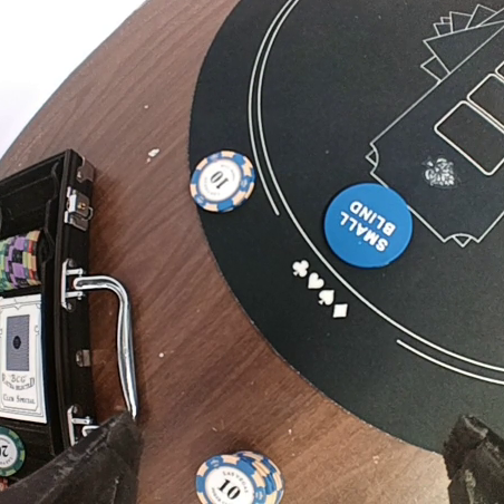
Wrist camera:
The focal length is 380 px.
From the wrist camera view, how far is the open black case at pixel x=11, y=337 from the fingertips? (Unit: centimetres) 23.6cm
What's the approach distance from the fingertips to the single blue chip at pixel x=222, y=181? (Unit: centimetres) 15.7cm
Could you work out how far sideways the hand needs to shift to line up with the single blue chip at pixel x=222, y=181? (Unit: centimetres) left by 4.3cm
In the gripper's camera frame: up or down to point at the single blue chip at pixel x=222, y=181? up
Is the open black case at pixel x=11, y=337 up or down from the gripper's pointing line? down
